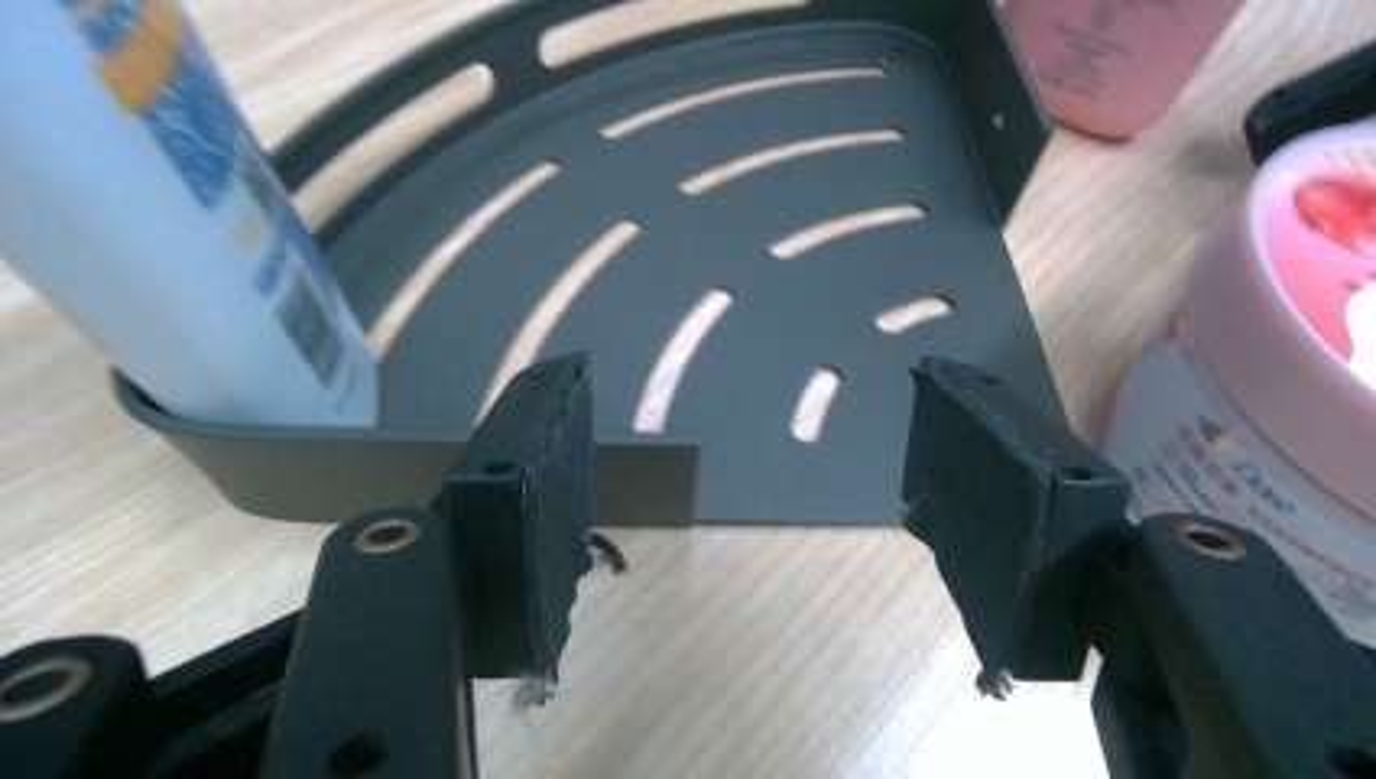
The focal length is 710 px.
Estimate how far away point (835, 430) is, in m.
0.184
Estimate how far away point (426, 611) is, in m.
0.059
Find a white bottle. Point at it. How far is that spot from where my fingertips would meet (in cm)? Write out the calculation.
Where the fingertips would meet: at (748, 437), depth ≈ 11.4 cm
White bottle: at (154, 235), depth ≈ 10.6 cm
Ahead = object depth - fingertip depth = 10.6 - 11.4 = -0.8 cm
Right of the fingertips ≈ -9.1 cm
Down from the fingertips ≈ -3.1 cm
Total distance = √(ahead² + right² + down²) = √((-0.8)² + (-9.1)² + (-3.1)²) = 9.6 cm
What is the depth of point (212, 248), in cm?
11.6
